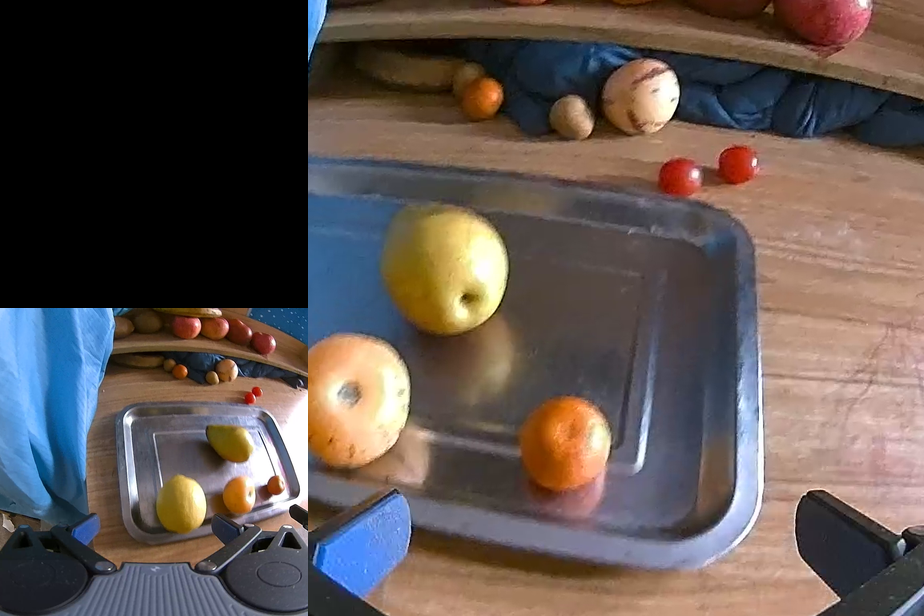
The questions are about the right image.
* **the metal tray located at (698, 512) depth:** 0.21 m
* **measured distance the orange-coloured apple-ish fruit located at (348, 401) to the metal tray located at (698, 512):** 0.13 m
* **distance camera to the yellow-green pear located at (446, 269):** 0.23 m
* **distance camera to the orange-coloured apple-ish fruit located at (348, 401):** 0.19 m
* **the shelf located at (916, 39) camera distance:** 0.42 m
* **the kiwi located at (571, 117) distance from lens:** 0.37 m
